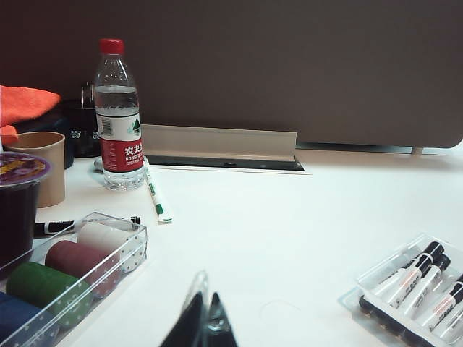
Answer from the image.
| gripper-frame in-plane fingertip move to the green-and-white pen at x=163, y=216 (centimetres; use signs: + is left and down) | (9.7, 19.3) |
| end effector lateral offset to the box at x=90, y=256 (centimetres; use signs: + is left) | 13.3 |
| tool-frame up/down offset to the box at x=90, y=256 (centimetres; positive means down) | 14.2 |
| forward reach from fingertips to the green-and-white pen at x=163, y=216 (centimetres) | 30.5 |
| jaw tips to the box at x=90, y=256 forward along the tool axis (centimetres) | 17.2 |
